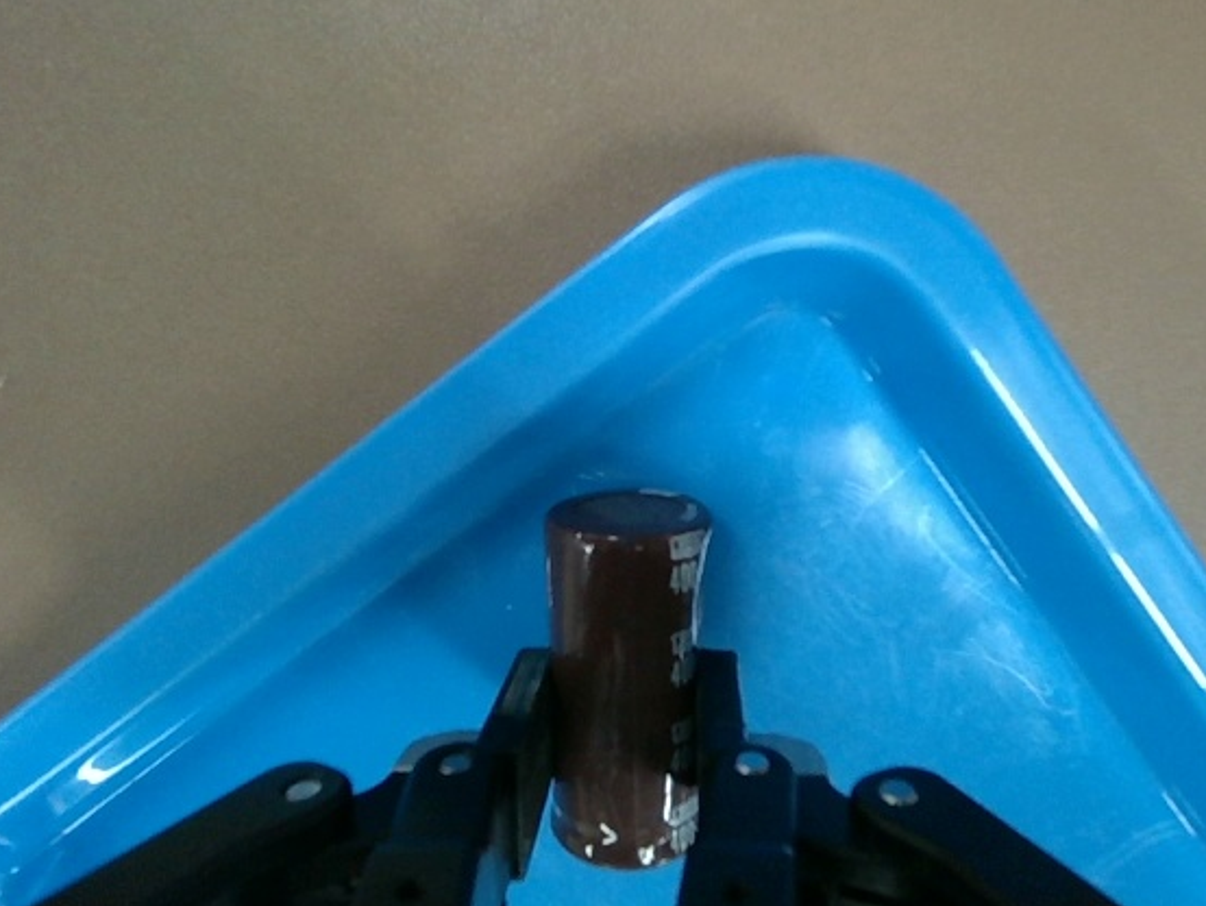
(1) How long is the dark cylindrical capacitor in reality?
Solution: I'd guess 66 mm.
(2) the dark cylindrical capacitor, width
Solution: Looks like 24 mm.
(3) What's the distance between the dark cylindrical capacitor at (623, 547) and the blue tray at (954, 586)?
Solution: Approximately 71 mm.
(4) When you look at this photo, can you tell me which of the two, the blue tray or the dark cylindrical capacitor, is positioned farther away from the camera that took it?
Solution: The blue tray sits farther back.
